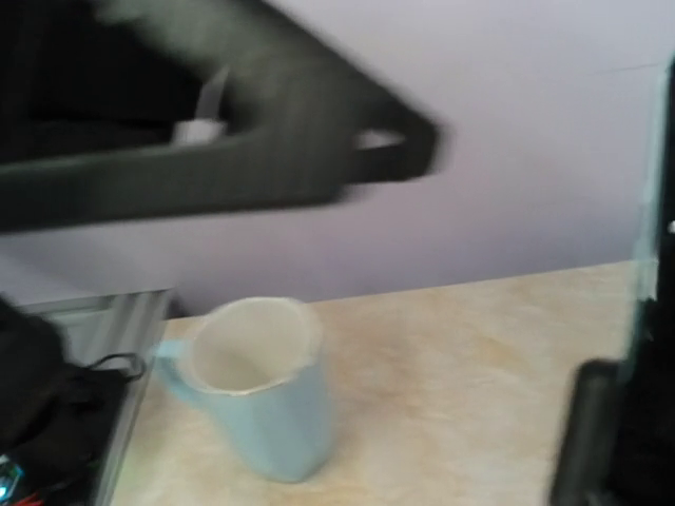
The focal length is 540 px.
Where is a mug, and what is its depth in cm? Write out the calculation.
Pixel: (247, 368)
Edge pixels: (207, 317), (332, 439)
Size in the image = sqrt((332 - 207)**2 + (439 - 317)**2) = 175 px
Physical size ~ 11.4 cm
Depth = focal length * physical size / size in the image = 540 * 11.4 / 175 = 35.2 cm
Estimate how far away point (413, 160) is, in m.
0.156
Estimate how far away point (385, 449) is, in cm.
36.4
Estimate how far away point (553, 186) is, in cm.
49.3
